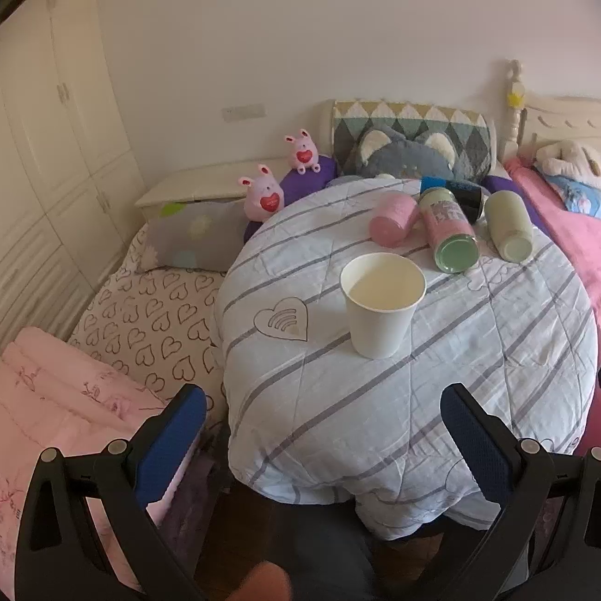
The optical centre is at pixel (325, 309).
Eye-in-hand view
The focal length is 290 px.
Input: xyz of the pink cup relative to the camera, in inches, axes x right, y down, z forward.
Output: (3.8, -4.3, 14.7)
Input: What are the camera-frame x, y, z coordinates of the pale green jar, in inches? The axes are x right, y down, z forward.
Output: (10.7, -4.4, 13.2)
